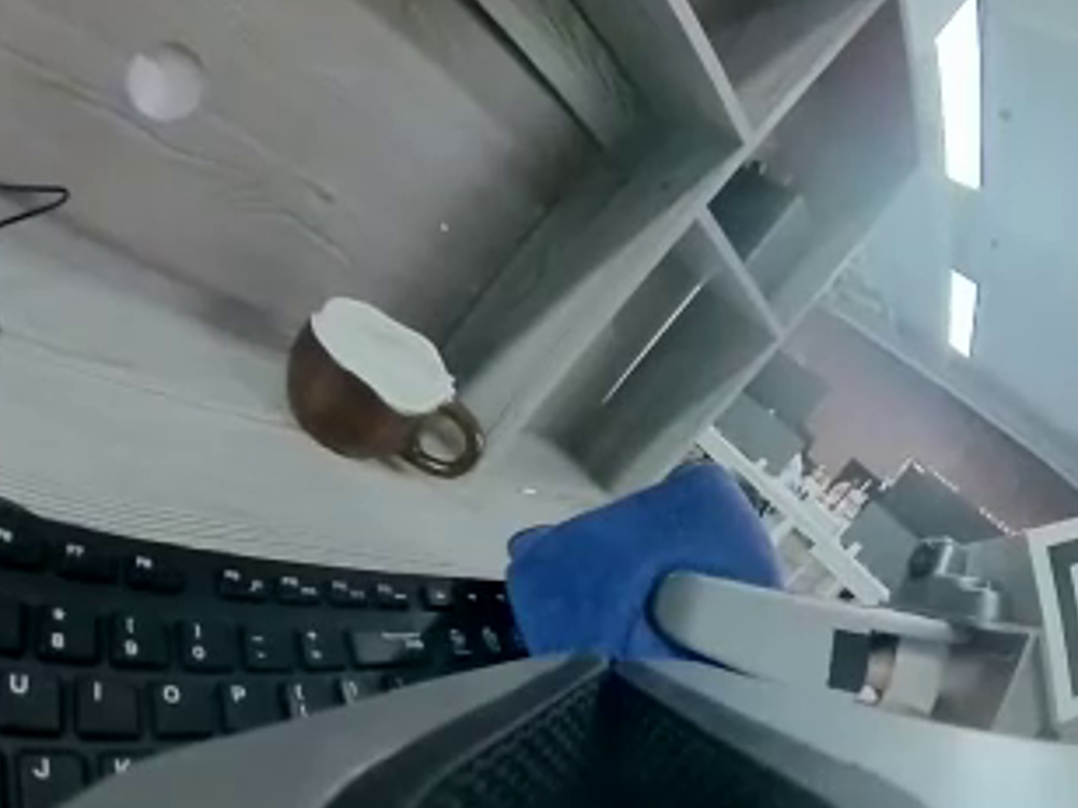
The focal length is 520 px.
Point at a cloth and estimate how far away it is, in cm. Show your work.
Position in the image: (586, 578)
Opposite edges: (520, 629), (766, 528)
Size in pixels = sqrt((766 - 520)^2 + (629 - 528)^2) = 266 px
True size ≈ 10.8 cm
Distance = focal length * true size / size in pixels = 520 * 10.8 / 266 = 21.1 cm
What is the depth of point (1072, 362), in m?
3.118
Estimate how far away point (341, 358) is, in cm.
27.4
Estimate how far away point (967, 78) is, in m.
1.608
